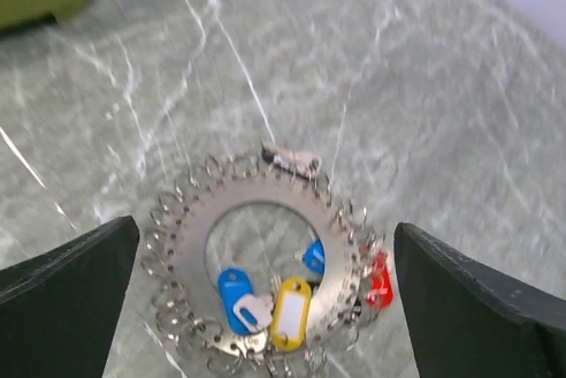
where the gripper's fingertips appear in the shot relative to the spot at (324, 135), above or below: below
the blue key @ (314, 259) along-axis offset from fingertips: 8.3 cm
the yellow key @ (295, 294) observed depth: 30.4 cm
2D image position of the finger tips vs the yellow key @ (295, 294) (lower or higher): higher
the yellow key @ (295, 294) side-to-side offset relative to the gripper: 1.4 cm right
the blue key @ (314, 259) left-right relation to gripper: right
